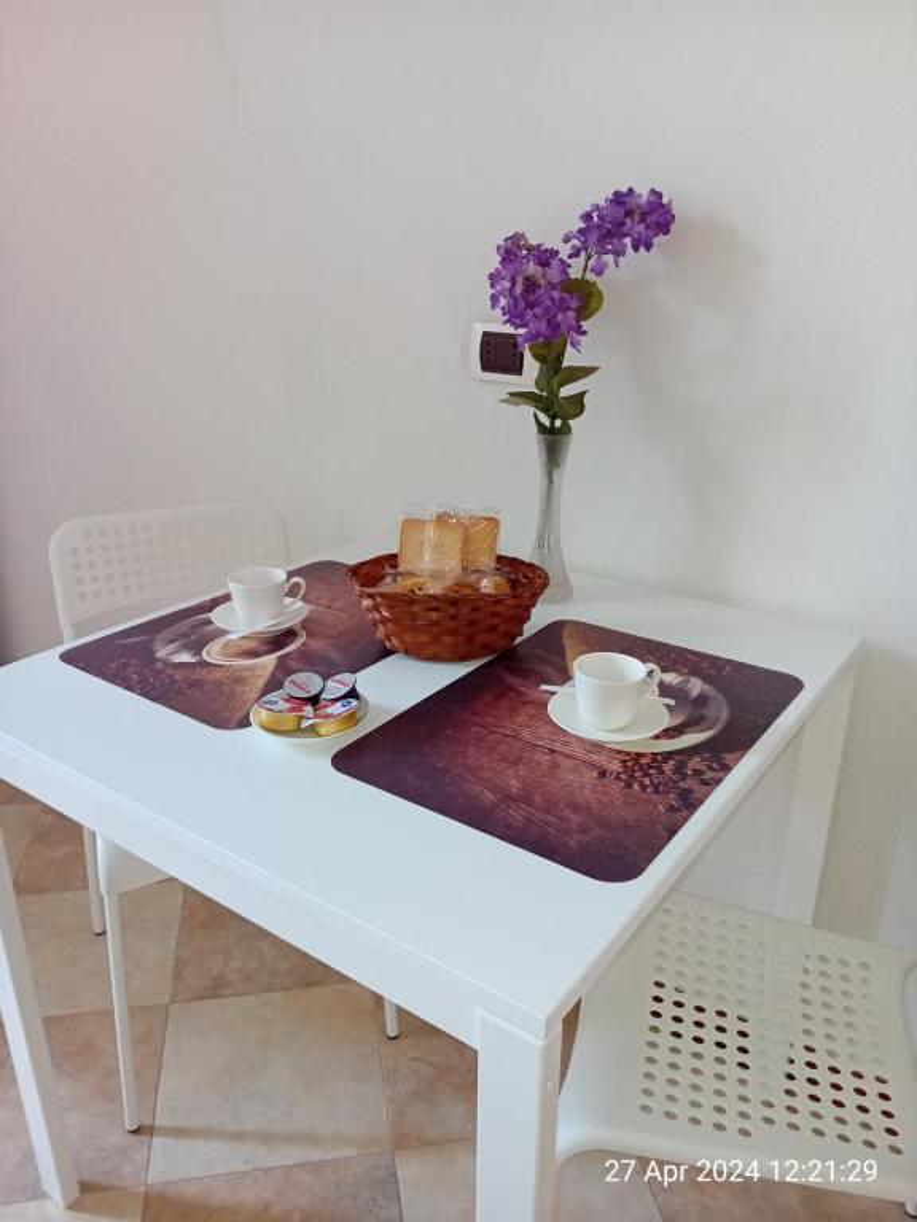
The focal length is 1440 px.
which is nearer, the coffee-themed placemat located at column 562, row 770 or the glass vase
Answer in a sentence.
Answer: In the depth comparison of the coffee-themed placemat located at column 562, row 770 and the glass vase, the closer one is the coffee-themed placemat.
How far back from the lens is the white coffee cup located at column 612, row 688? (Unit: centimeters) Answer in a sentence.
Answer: The distance between the lens and the white coffee cup located at column 612, row 688 is 149 centimeters.
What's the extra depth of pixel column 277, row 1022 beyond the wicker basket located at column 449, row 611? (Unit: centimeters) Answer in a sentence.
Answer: With the wicker basket located at column 449, row 611 set to zero depth, pixel column 277, row 1022 sits at 52 centimeters.
